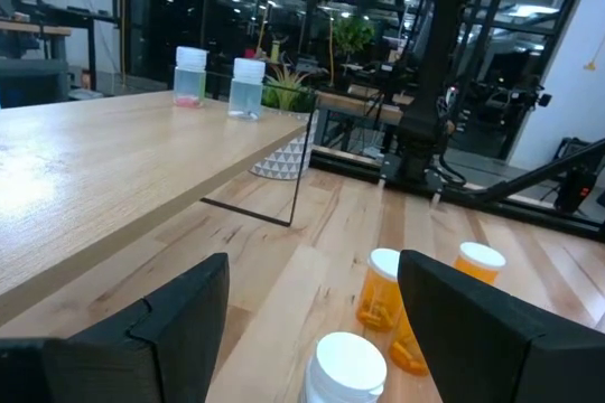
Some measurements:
As seen in the photo, from the gripper the white cap @ (476, 253) is off to the right.
In this photo, the way the white bottle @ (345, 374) must go, left or right, to reach the white cap @ (476, 253) is right.
Vertical direction in the photo, the white cap @ (476, 253) to the white bottle: down.
the depth move for the white cap @ (476, 253) to reach the white bottle, relative to the camera, is closer
